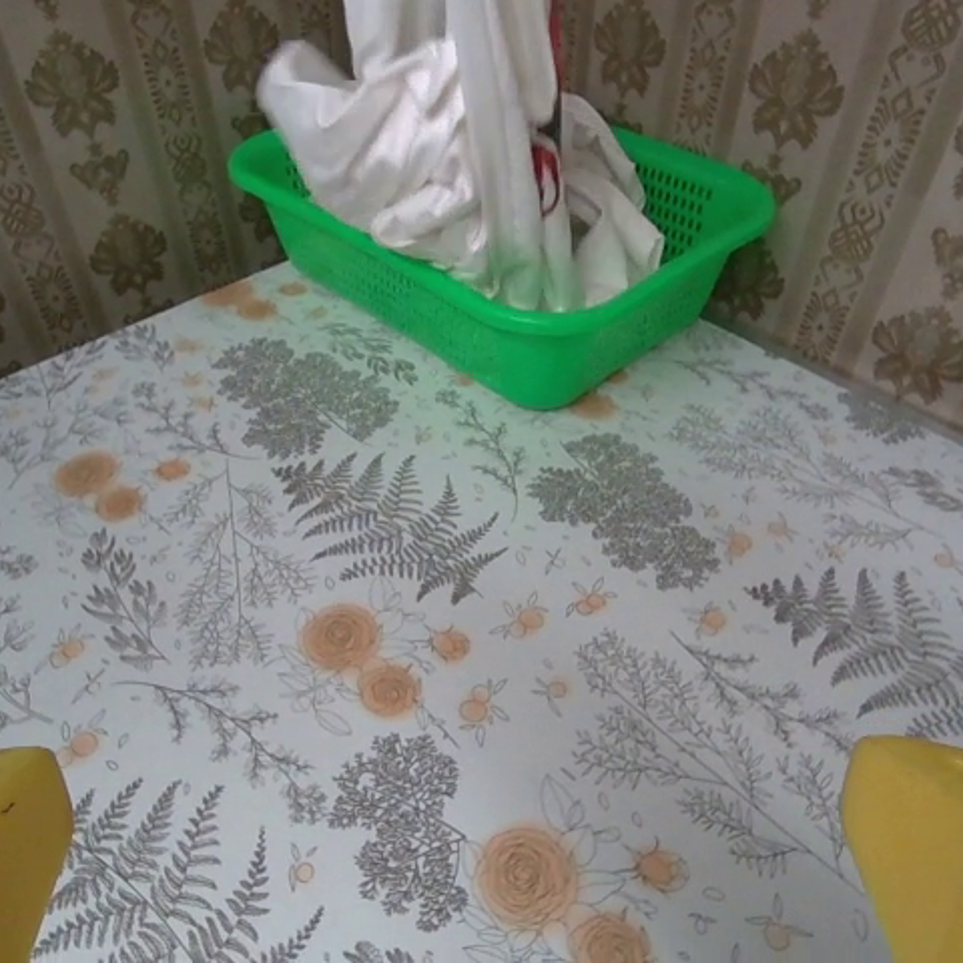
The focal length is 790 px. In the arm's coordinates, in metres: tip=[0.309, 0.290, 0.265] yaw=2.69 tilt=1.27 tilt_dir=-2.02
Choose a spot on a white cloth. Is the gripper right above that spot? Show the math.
White cloth: at (416, 149)
Spot straight below the gripper: below the picture
Gap right in the picture ≈ -0.015 m
Gap up in the picture ≈ 0.421 m
Picture right, in the arm's axes = (cos(yaw), sin(yaw)) = (cos(2.69), sin(2.69)) = (-0.900, 0.436)
Picture up, in the arm's axes = (-sin(yaw), cos(yaw)) = (-0.436, -0.900)
Move = gap right × picture right + gap up × picture up = -0.015 × (-0.900, 0.436) + 0.421 × (-0.436, -0.900) = (-0.170, -0.385) m
Target = tip + move = (0.309, 0.290) + (-0.170, -0.385) = (0.139, -0.095) m
Length of the move = √((-0.170)² + (-0.385)²) = 0.421 m
Lined up (within 0.02 m)? 0.421 ≥ 0.02, so no
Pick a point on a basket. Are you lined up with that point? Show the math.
Basket: at (542, 360)
Spot straight below the gripper: below the picture
Gap right in the picture ≈ 0.057 m
Gap up in the picture ≈ 0.354 m
Picture right, in the arm's axes = (cos(yaw), sin(yaw)) = (cos(2.69), sin(2.69)) = (-0.900, 0.436)
Picture up, in the arm's axes = (-sin(yaw), cos(yaw)) = (-0.436, -0.900)
Move = gap right × picture right + gap up × picture up = 0.057 × (-0.900, 0.436) + 0.354 × (-0.436, -0.900) = (-0.206, -0.294) m
Target = tip + move = (0.309, 0.290) + (-0.206, -0.294) = (0.103, -0.004) m
Length of the move = √((-0.206)² + (-0.294)²) = 0.359 m
Lined up (within 0.02 m)? 0.359 ≥ 0.02, so no
